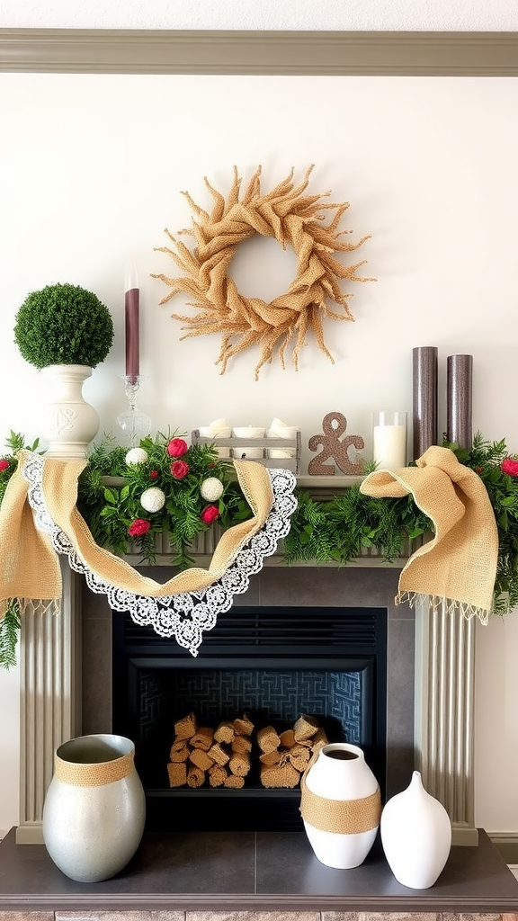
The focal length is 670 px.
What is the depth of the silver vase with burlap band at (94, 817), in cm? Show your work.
Edges: (94, 734), (94, 883)
True size ≈ 35.1 cm
Size in the image = 883 - 734 = 149 px
Depth = focal length · true size / size in the image = 670 · 35.1 / 149 = 157.8 cm
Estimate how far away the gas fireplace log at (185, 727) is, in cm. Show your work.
Edges: (188, 715), (187, 740)
True size ≈ 7.3 cm
Size in the image = √((188 - 187)² + (740 - 715)²) = 25 px
Depth = focal length · true size / size in the image = 670 · 7.3 / 25 = 195.6 cm
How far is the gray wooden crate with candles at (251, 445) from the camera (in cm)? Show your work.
Edges: (191, 444), (300, 446)
True size ≈ 28.4 cm
Size in the image = √((300 - 191)² + (446 - 444)²) = 109 px
Depth = focal length · true size / size in the image = 670 · 28.4 / 109 = 174.6 cm
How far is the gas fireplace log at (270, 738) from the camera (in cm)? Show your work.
Edges: (268, 726), (268, 754)
True size ≈ 8.0 cm
Size in the image = 754 - 726 = 28 px
Depth = focal length · true size / size in the image = 670 · 8.0 / 28 = 191.4 cm
